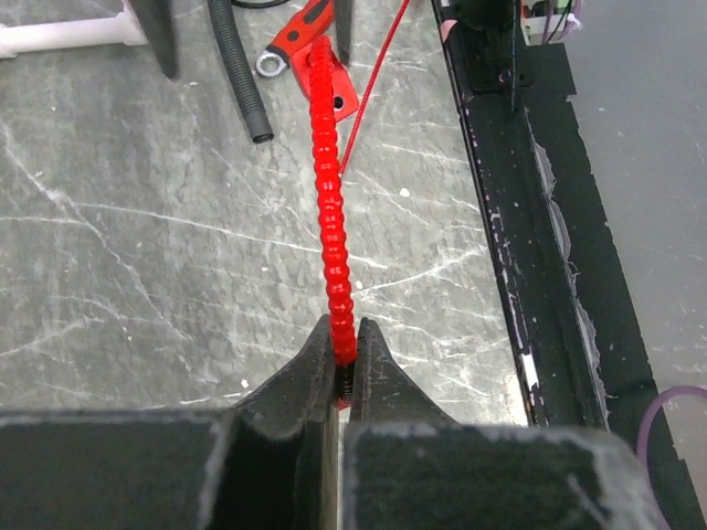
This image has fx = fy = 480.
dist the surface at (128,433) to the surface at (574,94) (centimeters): 57.3
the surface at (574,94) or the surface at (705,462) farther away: surface at (574,94)
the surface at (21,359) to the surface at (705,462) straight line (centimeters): 64.8
